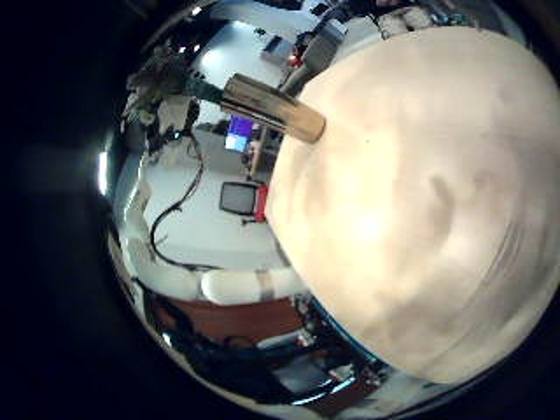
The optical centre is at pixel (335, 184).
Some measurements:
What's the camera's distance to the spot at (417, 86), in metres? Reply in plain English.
The spot at (417, 86) has a depth from the camera of 0.180 metres.

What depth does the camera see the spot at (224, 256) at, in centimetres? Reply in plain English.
From the viewpoint of this photo, the spot at (224, 256) is 122.7 centimetres away.

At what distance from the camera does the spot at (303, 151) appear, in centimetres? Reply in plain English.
The spot at (303, 151) sits 43.2 centimetres from the camera.

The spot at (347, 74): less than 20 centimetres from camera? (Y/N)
N

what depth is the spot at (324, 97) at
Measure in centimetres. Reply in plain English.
The camera sees the spot at (324, 97) at a depth of 41.5 centimetres.

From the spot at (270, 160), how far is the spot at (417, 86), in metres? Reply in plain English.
The spot at (270, 160) and the spot at (417, 86) sit about 2.741 metres from each other.

